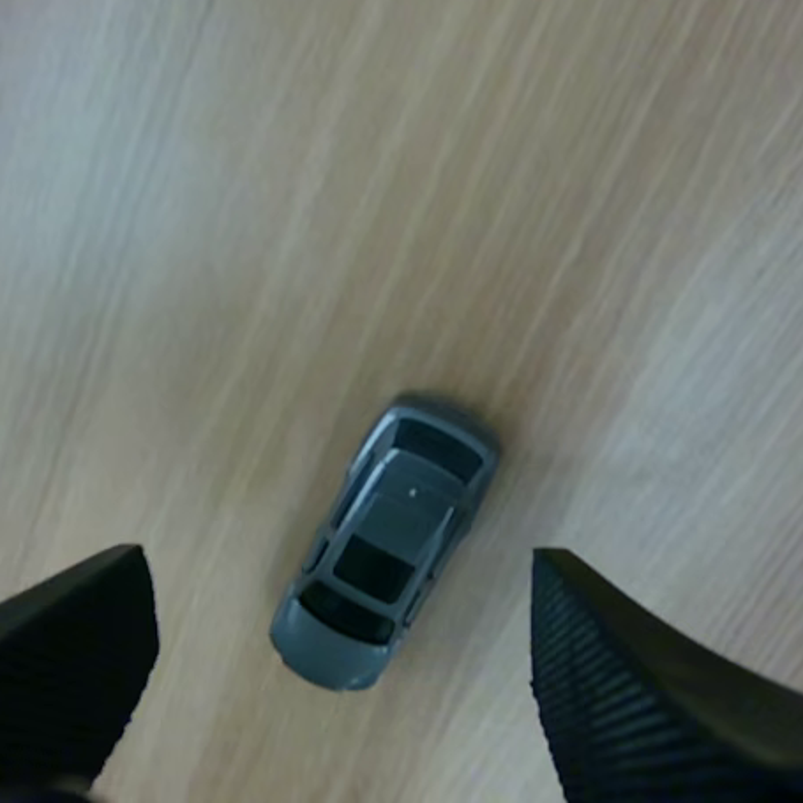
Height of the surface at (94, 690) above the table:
5.8 centimeters
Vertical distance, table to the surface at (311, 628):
1.5 centimeters
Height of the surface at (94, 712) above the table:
5.9 centimeters
